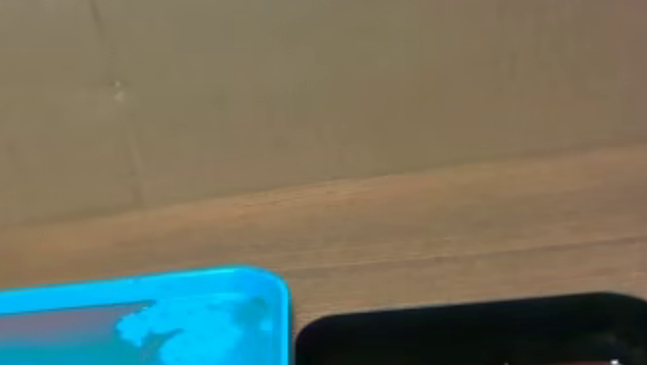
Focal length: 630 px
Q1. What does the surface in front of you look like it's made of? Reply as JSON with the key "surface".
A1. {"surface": "wood"}

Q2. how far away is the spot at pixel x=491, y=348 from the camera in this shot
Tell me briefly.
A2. 36.2 centimeters.

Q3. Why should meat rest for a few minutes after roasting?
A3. Resting lets the juices settle back through the meat, so less runs out when it's carved.

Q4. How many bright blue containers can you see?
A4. Just one

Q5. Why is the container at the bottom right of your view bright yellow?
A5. It isn't yellow; the container at the bottom right is black.

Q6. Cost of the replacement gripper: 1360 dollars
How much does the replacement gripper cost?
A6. 1360 dollars

